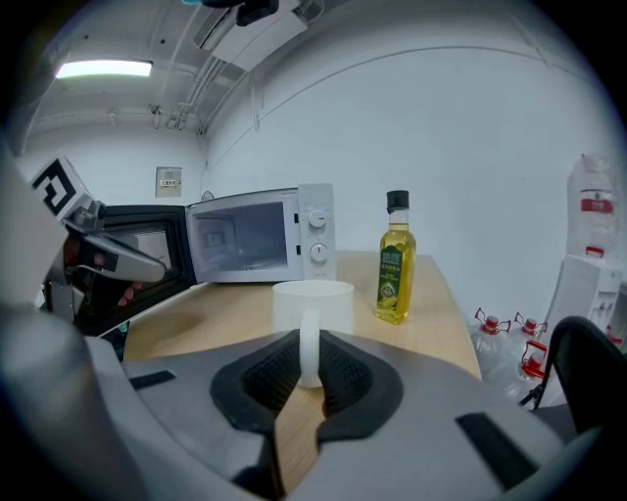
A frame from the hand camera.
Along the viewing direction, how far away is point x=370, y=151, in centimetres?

About 73 cm from the camera.

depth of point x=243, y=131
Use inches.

The camera is 54 in from point x=243, y=131.

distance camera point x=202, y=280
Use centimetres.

Point x=202, y=280 sits about 38 cm away.

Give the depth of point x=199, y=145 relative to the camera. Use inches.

I'd say 77 in.

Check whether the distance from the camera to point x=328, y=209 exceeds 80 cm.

no

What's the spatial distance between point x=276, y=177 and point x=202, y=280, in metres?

Around 1.09 m, point to point.

